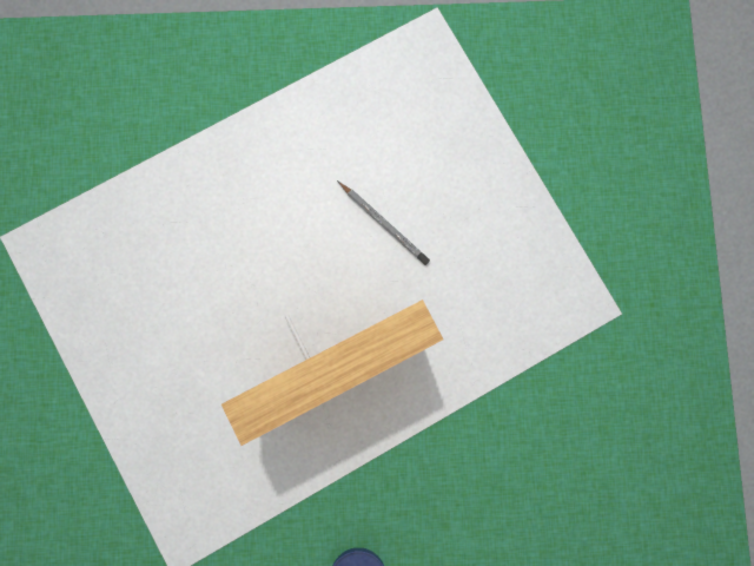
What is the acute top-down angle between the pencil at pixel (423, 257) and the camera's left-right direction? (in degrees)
43 deg

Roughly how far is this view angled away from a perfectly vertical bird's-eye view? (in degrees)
6 deg

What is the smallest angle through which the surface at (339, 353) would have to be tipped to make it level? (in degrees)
0 deg

